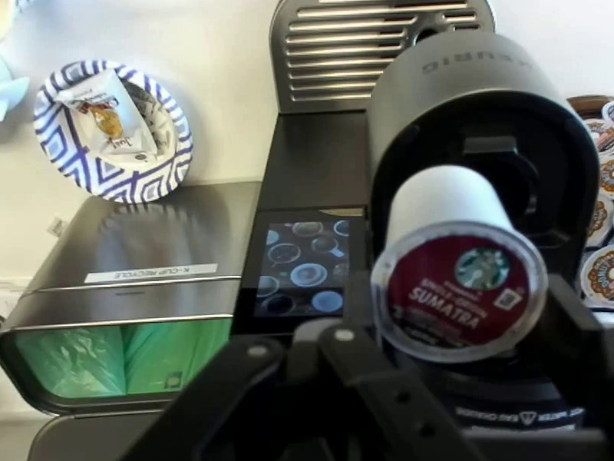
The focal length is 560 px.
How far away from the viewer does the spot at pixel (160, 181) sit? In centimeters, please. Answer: The distance from the camera to the spot at pixel (160, 181) is 61.2 centimeters.
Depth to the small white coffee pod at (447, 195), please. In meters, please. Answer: Looking through the camera, the small white coffee pod at (447, 195) is about 0.158 meters away.
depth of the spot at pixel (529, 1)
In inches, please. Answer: The spot at pixel (529, 1) has a depth from the camera of 20.0 inches.
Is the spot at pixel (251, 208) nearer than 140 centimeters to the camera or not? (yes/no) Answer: yes
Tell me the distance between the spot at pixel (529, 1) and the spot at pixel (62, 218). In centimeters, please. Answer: Between the spot at pixel (529, 1) and the spot at pixel (62, 218), the distance is 55.3 centimeters.
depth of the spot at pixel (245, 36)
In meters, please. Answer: The z-distance from the camera to the spot at pixel (245, 36) is 0.543 meters.
